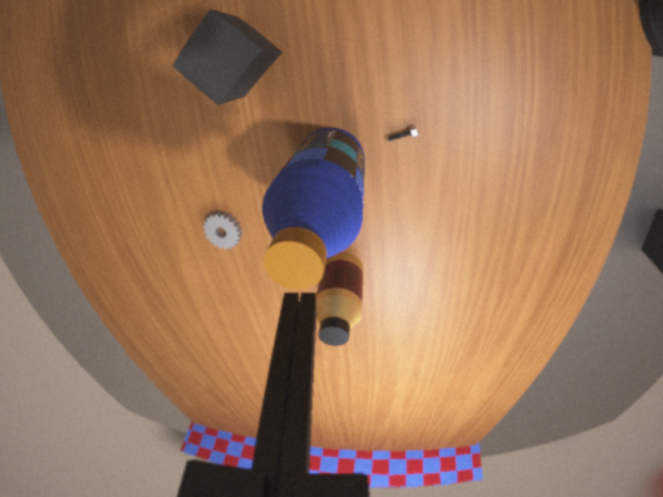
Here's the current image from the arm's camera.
distance the bolt @ (408,133) to the bottle @ (314,207) ... 14.9 cm
depth reading for the bottle @ (314,207) ... 15.4 cm
farther from viewpoint the cube @ (225,57) vs the bolt @ (408,133) ... the bolt
the gear @ (216,232) vs the spot at pixel (337,304) closest ... the spot at pixel (337,304)
straight-line distance the spot at pixel (337,304) to the cube @ (225,57) ... 23.8 cm
nearest to cam (the spot at pixel (309,285)|the spot at pixel (420,407)) ... the spot at pixel (309,285)
3D distance between the gear @ (216,232) and the spot at pixel (309,285) ... 23.1 cm
greater camera distance (the spot at pixel (372,231), the spot at pixel (504,87)) ... the spot at pixel (372,231)
